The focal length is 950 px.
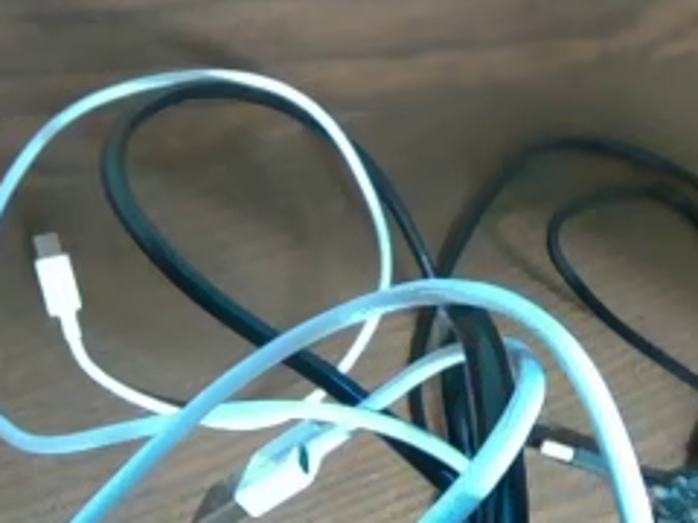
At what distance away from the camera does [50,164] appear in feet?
1.02

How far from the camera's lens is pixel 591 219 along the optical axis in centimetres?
36.9

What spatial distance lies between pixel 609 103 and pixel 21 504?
0.26m

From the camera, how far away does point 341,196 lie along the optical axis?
338mm

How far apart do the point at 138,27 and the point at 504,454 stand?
0.27 metres

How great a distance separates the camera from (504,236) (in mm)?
354

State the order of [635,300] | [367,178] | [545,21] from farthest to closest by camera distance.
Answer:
[545,21] > [635,300] > [367,178]

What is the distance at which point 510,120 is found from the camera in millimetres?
370

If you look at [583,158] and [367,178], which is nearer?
[367,178]

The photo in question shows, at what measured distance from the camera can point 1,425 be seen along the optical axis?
0.28m

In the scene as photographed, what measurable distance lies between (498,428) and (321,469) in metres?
0.23

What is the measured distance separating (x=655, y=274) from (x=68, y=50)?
9.08 inches

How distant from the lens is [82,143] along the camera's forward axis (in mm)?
315

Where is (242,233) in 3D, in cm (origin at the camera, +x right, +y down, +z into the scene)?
(-3.3, -0.9, 32.3)

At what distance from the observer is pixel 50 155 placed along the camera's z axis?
311 millimetres

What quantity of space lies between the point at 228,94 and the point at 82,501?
140mm

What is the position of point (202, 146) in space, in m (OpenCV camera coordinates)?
(-0.047, -0.038, 0.327)

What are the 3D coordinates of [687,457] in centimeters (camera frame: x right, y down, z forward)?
(13.2, 7.7, 35.2)

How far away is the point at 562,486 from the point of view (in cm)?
33.2

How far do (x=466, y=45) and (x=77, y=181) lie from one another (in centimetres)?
15.6

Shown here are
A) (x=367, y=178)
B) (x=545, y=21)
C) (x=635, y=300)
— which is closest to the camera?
(x=367, y=178)
